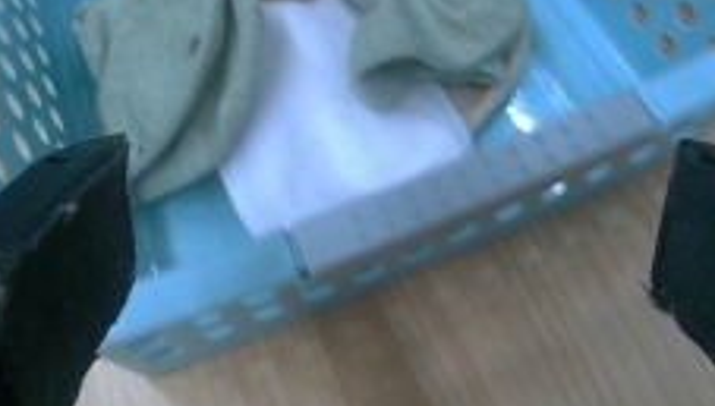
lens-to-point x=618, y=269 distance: 214 millimetres
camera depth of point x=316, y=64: 223 millimetres
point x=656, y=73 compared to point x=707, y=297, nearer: point x=707, y=297
